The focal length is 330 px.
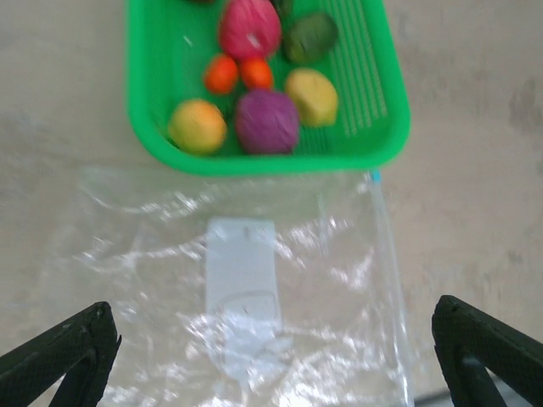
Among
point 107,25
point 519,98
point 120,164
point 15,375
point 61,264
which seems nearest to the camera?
point 15,375

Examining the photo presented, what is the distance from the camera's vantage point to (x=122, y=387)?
0.293 metres

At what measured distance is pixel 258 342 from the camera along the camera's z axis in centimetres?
32.9

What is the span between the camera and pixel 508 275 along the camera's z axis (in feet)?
1.369

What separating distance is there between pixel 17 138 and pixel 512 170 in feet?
2.016

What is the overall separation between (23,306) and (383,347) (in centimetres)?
35.5

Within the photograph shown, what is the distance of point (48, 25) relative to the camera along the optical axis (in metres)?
0.366

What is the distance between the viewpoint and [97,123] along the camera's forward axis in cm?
34.9

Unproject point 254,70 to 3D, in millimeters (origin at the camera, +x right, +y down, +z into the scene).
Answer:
(-16, -144, 364)

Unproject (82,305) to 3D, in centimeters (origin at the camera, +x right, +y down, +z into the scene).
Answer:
(-17.1, 9.6, 30.2)

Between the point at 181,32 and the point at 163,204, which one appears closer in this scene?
the point at 163,204

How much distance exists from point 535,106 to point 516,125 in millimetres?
59

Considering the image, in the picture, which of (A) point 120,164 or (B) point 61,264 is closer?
(B) point 61,264

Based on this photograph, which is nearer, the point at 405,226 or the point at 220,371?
the point at 220,371

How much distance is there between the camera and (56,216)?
317 mm

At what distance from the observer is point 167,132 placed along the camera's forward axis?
33.5 centimetres

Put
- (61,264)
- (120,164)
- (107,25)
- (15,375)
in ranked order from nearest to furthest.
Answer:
(15,375), (61,264), (120,164), (107,25)

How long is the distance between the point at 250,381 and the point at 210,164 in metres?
0.213

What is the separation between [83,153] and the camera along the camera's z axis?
338 mm

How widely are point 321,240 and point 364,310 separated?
0.295 feet

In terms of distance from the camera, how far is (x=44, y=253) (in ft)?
1.005

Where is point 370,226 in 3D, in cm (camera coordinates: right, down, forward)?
(12.1, 3.0, 39.1)

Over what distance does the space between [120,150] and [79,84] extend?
89mm
